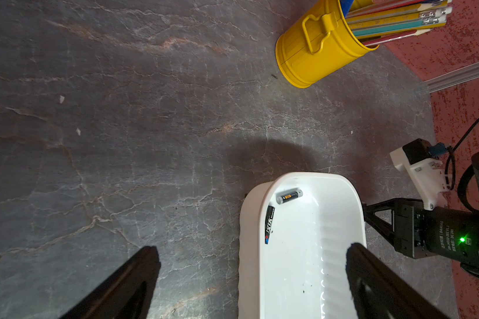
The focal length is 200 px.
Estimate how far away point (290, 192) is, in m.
0.276
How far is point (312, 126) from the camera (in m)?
0.333
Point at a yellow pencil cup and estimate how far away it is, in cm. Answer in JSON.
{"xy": [318, 45], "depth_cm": 24.6}
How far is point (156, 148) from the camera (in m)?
0.202
